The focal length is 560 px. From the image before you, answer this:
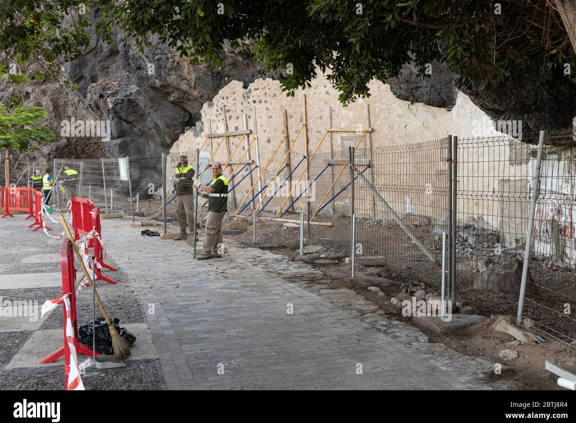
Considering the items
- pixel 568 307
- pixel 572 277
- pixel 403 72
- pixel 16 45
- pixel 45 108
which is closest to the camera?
pixel 568 307

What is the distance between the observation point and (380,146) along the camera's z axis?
628 inches

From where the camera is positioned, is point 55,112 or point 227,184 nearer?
point 227,184

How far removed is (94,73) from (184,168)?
18240 mm

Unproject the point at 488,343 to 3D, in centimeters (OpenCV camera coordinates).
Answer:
(203, 134, 570)

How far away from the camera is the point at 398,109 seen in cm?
1547

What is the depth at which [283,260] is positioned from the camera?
35.4ft

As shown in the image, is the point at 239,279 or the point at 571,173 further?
the point at 239,279

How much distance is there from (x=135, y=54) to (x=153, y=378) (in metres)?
22.0

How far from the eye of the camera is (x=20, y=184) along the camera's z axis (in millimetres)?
34197

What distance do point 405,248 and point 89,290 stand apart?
574 cm

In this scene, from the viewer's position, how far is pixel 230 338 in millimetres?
5852

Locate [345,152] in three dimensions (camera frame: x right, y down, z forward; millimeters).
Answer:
(1680, -1706, 16365)

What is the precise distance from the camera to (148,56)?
23.0 m

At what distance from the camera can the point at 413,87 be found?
14.8 m

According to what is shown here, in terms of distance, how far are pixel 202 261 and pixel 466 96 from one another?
7.26 meters

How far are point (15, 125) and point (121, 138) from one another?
485cm

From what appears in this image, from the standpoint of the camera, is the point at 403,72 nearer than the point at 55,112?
Yes

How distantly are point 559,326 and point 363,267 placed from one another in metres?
4.13

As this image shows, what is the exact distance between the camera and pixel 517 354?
5308 mm

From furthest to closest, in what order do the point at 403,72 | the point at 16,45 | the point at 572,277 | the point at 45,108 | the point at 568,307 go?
the point at 45,108 → the point at 403,72 → the point at 16,45 → the point at 572,277 → the point at 568,307

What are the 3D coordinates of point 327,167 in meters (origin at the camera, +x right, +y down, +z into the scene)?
(1.11, -1.24, 15.71)
